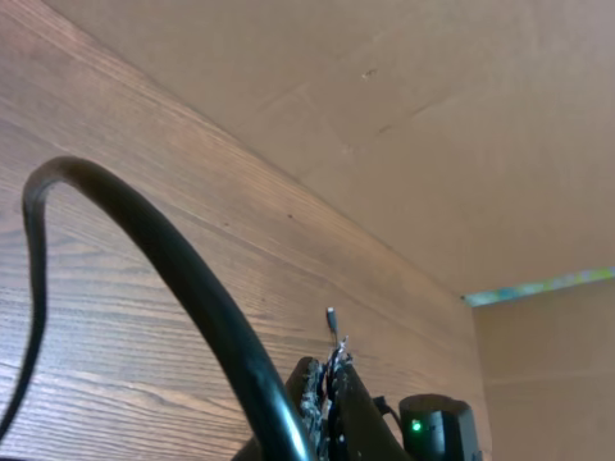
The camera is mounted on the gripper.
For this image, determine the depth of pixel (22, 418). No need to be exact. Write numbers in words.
thirty-five centimetres
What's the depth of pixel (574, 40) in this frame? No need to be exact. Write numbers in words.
forty-nine centimetres
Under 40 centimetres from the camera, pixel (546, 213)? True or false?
false
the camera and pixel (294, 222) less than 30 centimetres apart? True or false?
false
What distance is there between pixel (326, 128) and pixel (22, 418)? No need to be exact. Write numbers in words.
forty-nine centimetres
